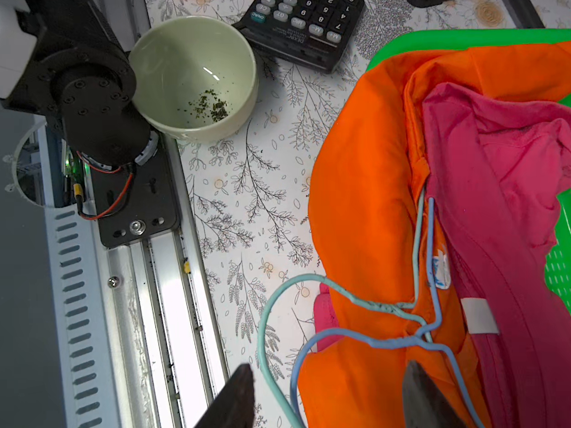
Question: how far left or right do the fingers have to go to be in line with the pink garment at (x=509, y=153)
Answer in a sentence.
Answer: The left/right displacement of the pink garment at (x=509, y=153) relative to the tool tip is 17.6 cm to the right.

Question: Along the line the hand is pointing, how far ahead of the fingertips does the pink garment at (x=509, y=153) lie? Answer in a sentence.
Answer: The axial distance from the jaws to the pink garment at (x=509, y=153) is 22.7 cm.

